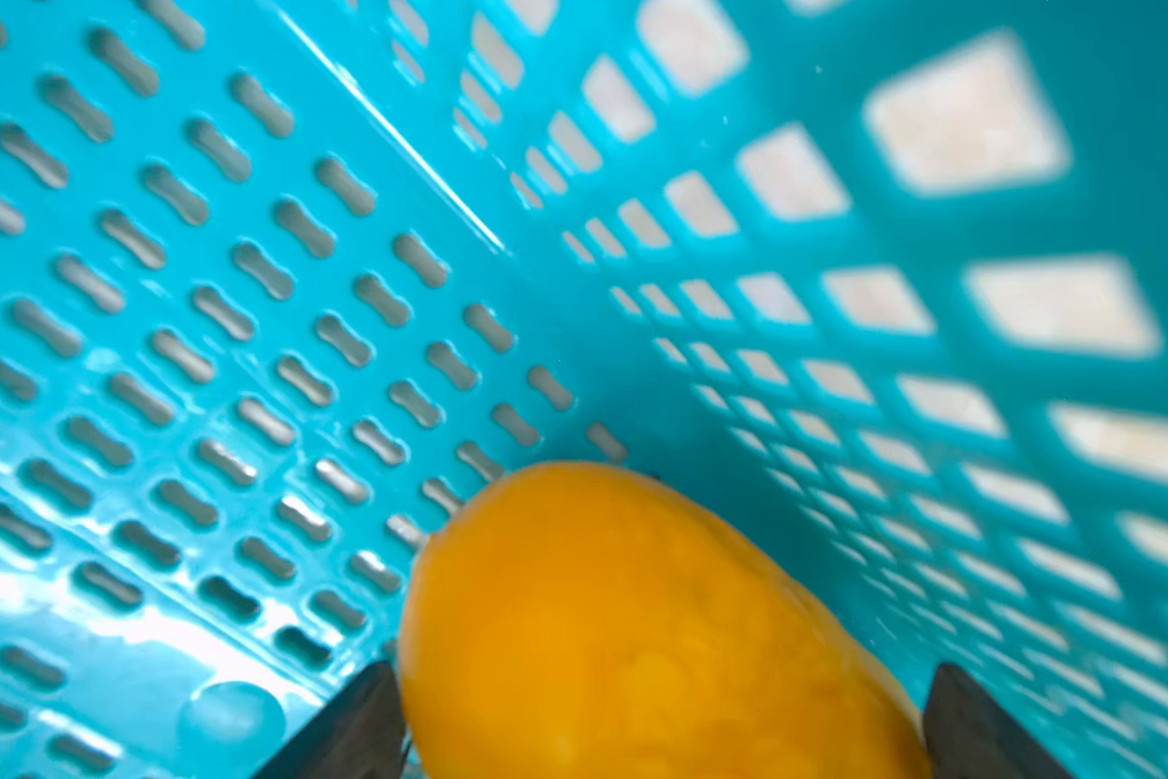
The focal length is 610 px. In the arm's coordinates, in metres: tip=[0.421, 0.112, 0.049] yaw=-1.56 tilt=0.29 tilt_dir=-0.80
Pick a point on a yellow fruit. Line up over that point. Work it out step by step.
Yellow fruit: at (672, 754)
Spot straight below the gripper: (678, 706)
Error right in the image ~ -0.005 m
Error up in the image ~ 0.010 m (measured parallel to the ground, though from here the point appears below the landing spot)
Image right, in the arm's axes = (cos(yaw), sin(yaw)) = (cos(-1.56), sin(-1.56)) = (0.011, -1.000)
Image up, in the arm's axes = (-sin(yaw), cos(yaw)) = (1.000, 0.011)
Move = error right * image right + error up * image up = -0.005 * (0.011, -1.000) + 0.010 * (1.000, 0.011) = (0.010, 0.005) m
Target = tip + move = (0.421, 0.112) + (0.010, 0.005) = (0.431, 0.117) m
Distance to move = sqrt(0.010**2 + 0.005**2) = 0.011 m
Lined up before the move (within 0.02 m)? 0.011 < 0.02, so yes
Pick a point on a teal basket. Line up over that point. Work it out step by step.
Teal basket: at (480, 235)
Spot straight below the gripper: (678, 706)
Error right in the image ~ -0.028 m
Error up in the image ~ 0.065 m
Image right, in the arm's axes = (cos(yaw), sin(yaw)) = (cos(-1.56), sin(-1.56)) = (0.011, -1.000)
Image up, in the arm's axes = (-sin(yaw), cos(yaw)) = (1.000, 0.011)
Move = error right * image right + error up * image up = -0.028 * (0.011, -1.000) + 0.065 * (1.000, 0.011) = (0.065, 0.029) m
Target = tip + move = (0.421, 0.112) + (0.065, 0.029) = (0.486, 0.141) m
Distance to move = sqrt(0.065**2 + 0.029**2) = 0.071 m
Lined up before the move (within 0.02 m)? 0.071 >= 0.02, so no
